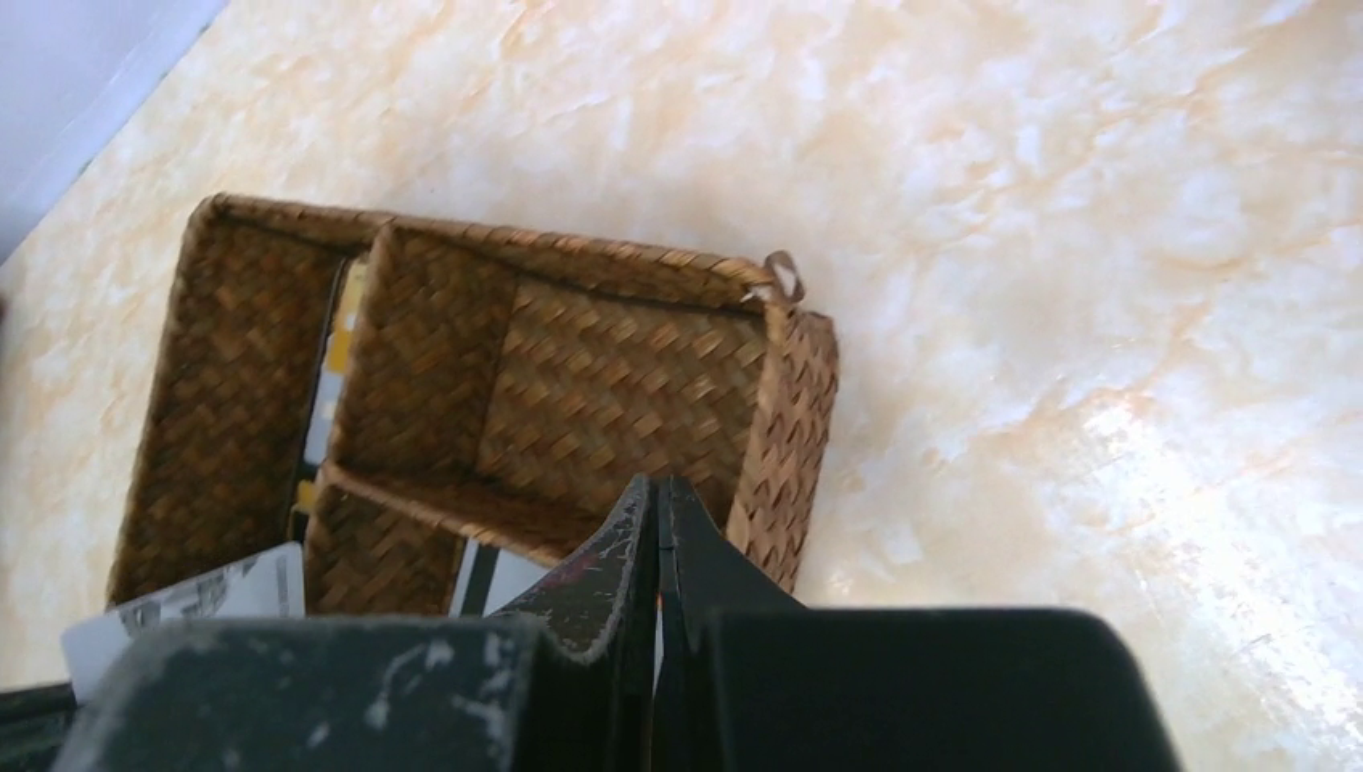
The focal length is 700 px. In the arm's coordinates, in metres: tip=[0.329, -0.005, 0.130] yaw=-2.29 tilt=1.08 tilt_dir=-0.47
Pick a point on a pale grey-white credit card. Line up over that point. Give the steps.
Pale grey-white credit card: at (253, 587)
Going straight down, the gripper lands at: (729, 489)
Error right in the picture ~ -0.124 m
Error up in the picture ~ -0.028 m
Picture right, in the arm's axes = (cos(yaw), sin(yaw)) = (cos(-2.29), sin(-2.29)) = (-0.659, -0.752)
Picture up, in the arm's axes = (-sin(yaw), cos(yaw)) = (0.752, -0.659)
Move = error right * picture right + error up * picture up = -0.124 * (-0.659, -0.752) + (-0.028) * (0.752, -0.659) = (0.061, 0.112) m
Target = tip + move = (0.329, -0.005) + (0.061, 0.112) = (0.390, 0.107) m
Length of the move = sqrt(0.061**2 + 0.112**2) = 0.128 m
Lined up already (within 0.02 m)? 0.128 >= 0.02, so no
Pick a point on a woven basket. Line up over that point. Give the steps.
Woven basket: at (574, 362)
Going straight down, the gripper lands at: (729, 489)
Error right in the picture ~ -0.096 m
Error up in the picture ~ 0.055 m
Picture right, in the arm's axes = (cos(yaw), sin(yaw)) = (cos(-2.29), sin(-2.29)) = (-0.659, -0.752)
Picture up, in the arm's axes = (-sin(yaw), cos(yaw)) = (0.752, -0.659)
Move = error right * picture right + error up * picture up = -0.096 * (-0.659, -0.752) + 0.055 * (0.752, -0.659) = (0.105, 0.036) m
Target = tip + move = (0.329, -0.005) + (0.105, 0.036) = (0.434, 0.031) m
Length of the move = sqrt(0.105**2 + 0.036**2) = 0.111 m
Lined up already (within 0.02 m)? 0.111 >= 0.02, so no
